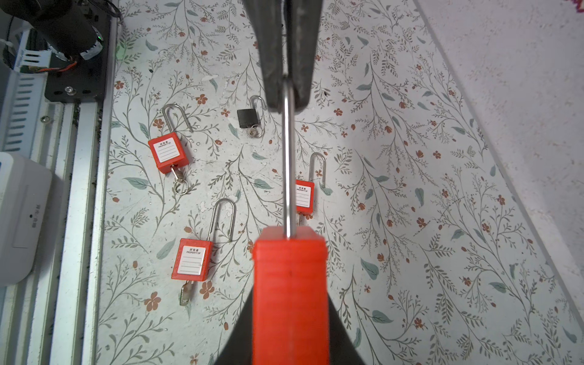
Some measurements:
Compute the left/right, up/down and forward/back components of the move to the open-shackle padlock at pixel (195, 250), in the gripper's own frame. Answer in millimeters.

left 117 mm, then down 108 mm, then forward 132 mm

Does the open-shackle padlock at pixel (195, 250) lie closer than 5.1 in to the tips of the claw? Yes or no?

no

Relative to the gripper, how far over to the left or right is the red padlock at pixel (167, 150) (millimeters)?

left 172 mm

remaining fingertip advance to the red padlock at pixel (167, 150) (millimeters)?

218 mm

